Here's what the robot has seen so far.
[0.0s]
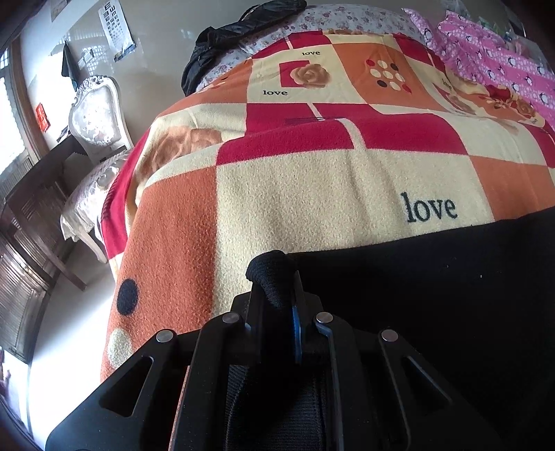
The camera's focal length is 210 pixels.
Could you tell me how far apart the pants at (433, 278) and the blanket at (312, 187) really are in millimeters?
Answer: That's roughly 115mm.
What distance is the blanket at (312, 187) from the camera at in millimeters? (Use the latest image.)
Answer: Somewhere near 162mm.
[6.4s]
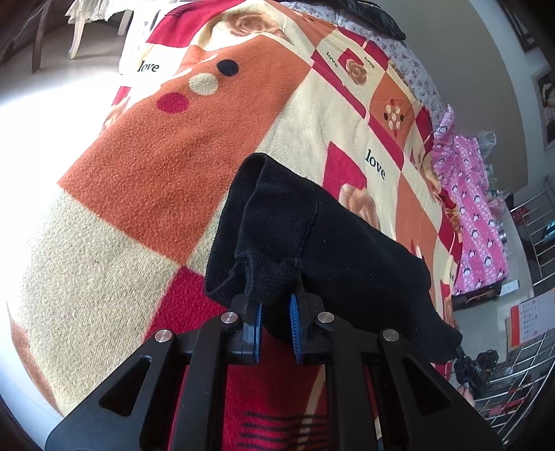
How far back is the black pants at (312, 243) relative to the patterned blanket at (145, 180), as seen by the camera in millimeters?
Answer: I'd say 30mm.
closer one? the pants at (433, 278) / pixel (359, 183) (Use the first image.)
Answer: the pants at (433, 278)
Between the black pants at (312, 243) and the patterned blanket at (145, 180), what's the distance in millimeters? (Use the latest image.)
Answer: Looks like 119mm.
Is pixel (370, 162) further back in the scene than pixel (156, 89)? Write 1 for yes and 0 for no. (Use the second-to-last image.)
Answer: 0
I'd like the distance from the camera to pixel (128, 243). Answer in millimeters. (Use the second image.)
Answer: That's 98mm.
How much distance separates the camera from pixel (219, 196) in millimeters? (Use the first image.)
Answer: Depth: 176mm.
